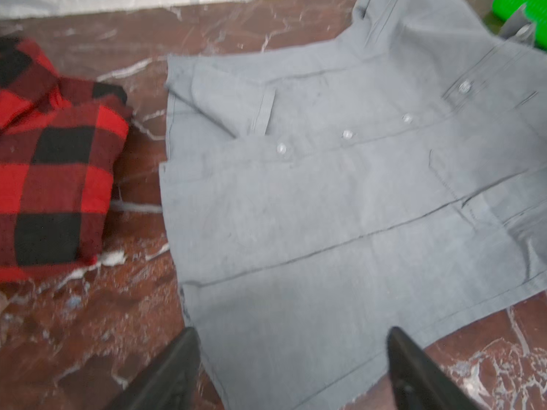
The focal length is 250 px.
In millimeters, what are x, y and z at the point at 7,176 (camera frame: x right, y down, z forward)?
(-201, -21, 203)

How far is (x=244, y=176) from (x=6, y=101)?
0.214 meters

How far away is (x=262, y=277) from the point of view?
22.5cm

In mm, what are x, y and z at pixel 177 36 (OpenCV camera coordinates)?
(-161, -269, 430)

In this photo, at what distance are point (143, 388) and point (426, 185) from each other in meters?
0.290

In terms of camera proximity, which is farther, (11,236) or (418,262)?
(418,262)

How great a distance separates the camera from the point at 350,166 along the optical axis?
278 millimetres

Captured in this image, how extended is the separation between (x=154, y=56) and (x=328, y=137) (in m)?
0.309

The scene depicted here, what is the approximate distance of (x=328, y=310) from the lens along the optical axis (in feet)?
0.688

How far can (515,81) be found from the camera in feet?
0.863

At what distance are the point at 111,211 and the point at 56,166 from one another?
65mm

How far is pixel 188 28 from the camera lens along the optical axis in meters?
0.443

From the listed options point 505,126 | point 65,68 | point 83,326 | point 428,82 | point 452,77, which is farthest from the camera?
point 65,68

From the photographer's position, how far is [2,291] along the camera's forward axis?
230 mm

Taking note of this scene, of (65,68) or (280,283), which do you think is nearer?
(280,283)

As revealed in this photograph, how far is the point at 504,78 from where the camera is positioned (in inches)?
10.66

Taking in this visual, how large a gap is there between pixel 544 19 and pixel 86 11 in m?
0.830

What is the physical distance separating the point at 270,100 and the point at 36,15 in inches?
19.47

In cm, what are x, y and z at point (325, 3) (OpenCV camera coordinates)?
(10.7, -38.2, 48.9)

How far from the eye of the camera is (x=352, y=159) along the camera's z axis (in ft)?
0.927

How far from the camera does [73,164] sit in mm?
214

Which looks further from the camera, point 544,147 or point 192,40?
point 192,40

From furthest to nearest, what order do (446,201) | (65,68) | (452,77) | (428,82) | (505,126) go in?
1. (65,68)
2. (428,82)
3. (452,77)
4. (505,126)
5. (446,201)
